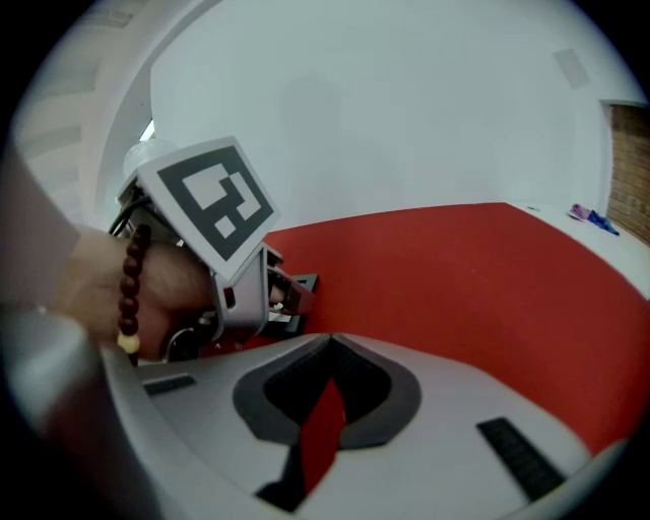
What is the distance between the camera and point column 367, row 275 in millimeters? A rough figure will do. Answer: 244 millimeters
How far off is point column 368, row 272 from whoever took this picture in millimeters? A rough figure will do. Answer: 249 millimeters
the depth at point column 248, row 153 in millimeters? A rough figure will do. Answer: 484 millimeters
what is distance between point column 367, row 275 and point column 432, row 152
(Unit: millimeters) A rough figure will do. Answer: 482 millimeters
